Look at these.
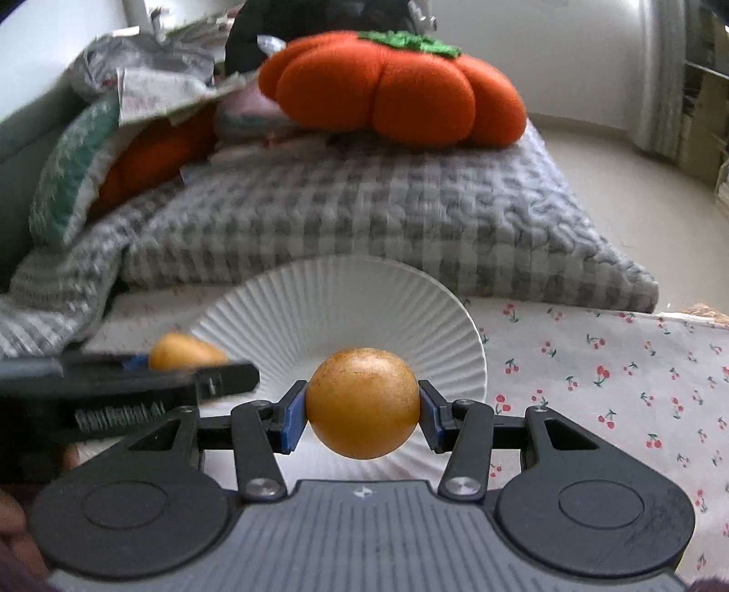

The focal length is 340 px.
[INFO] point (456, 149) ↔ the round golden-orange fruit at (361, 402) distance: 34.0 cm
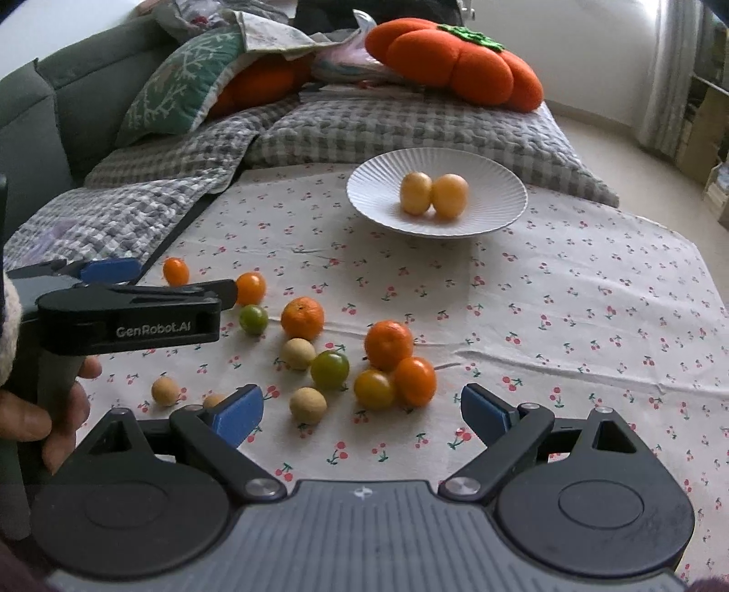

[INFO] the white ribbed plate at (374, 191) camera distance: 39.5 cm
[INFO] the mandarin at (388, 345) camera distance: 25.2 cm
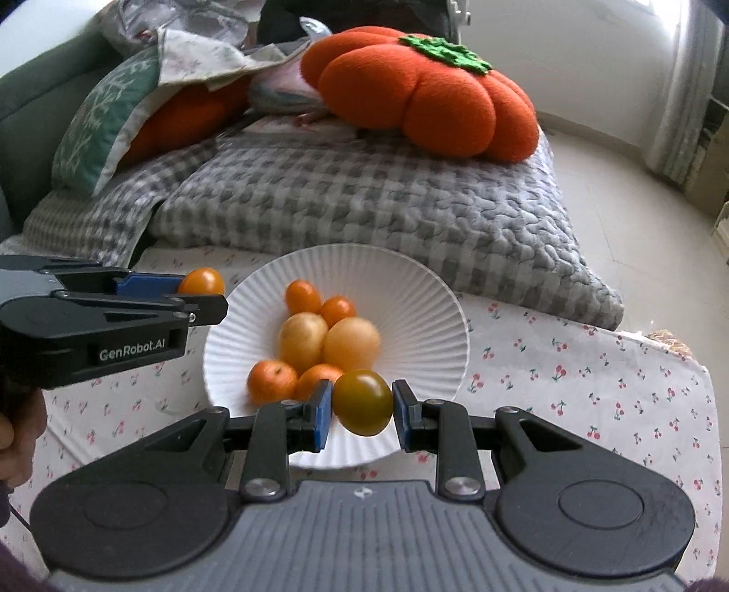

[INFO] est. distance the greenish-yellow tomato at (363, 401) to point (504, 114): 40.1 cm
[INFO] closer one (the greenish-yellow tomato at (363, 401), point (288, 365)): The greenish-yellow tomato at (363, 401)
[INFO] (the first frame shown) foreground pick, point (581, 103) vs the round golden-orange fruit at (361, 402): The round golden-orange fruit at (361, 402)
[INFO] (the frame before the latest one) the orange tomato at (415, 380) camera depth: 23.4 cm
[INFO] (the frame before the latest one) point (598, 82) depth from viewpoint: 146.2 cm
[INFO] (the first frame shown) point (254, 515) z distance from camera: 4.8 cm
